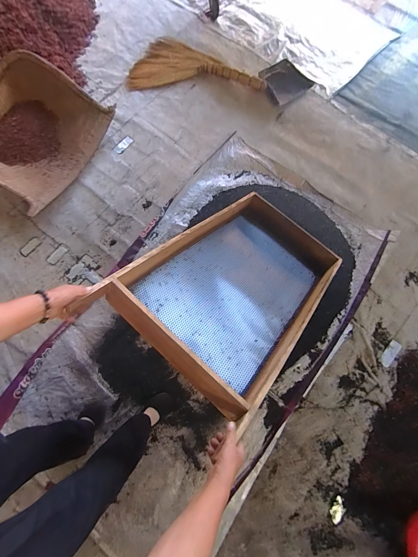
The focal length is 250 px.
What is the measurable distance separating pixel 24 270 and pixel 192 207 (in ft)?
2.841

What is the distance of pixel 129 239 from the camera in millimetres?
1231

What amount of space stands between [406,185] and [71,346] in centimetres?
177.5

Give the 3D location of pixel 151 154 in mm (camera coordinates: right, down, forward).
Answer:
(-317, -646, 1402)

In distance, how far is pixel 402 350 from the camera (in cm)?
114.1

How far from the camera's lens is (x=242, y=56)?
160.4cm

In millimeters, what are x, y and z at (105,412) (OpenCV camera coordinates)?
(-435, 566, 992)

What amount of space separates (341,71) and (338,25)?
1.138 ft

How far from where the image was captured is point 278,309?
0.947m

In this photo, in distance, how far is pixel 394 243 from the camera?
4.005 feet

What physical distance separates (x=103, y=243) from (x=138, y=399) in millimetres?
741

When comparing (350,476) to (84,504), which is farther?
(350,476)

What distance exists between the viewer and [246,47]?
1.599m

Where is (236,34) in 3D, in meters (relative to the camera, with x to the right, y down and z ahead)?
(0.145, -1.384, 1.605)

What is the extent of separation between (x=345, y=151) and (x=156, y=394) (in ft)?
5.012

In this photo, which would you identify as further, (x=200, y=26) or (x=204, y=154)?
(x=200, y=26)

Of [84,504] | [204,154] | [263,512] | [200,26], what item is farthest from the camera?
[200,26]

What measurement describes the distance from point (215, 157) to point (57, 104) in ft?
2.746

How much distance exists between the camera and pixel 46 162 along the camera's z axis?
131.3cm

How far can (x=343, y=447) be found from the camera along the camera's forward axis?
1012 millimetres

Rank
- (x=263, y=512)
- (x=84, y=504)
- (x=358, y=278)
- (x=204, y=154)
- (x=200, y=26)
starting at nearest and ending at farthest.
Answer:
(x=84, y=504) → (x=263, y=512) → (x=358, y=278) → (x=204, y=154) → (x=200, y=26)

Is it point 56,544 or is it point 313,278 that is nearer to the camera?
point 56,544

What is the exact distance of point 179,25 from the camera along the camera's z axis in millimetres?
1600
